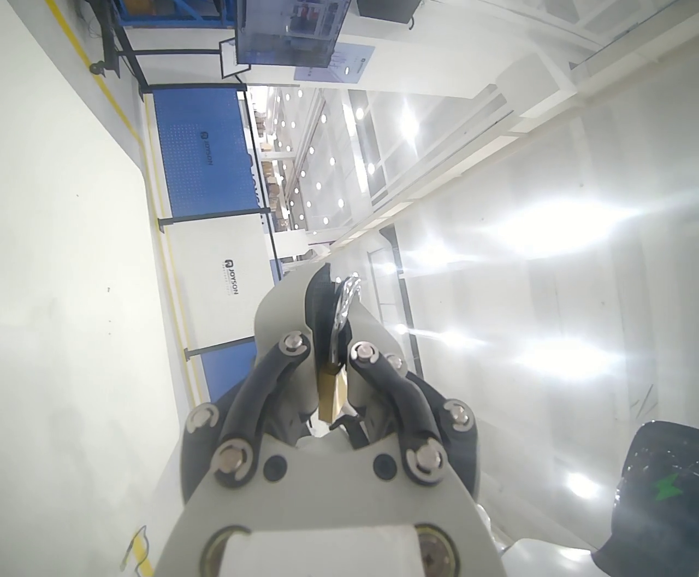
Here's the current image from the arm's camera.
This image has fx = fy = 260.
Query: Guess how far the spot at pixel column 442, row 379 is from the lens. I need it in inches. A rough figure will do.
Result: 190 in
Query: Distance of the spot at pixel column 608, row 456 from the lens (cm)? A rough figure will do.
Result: 293 cm
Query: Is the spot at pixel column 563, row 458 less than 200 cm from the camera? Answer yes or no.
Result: no
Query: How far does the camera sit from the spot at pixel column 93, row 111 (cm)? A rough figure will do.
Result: 167 cm
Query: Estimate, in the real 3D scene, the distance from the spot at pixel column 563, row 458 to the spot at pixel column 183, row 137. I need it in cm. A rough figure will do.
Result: 635 cm
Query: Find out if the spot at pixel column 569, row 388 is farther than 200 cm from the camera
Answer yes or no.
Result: yes
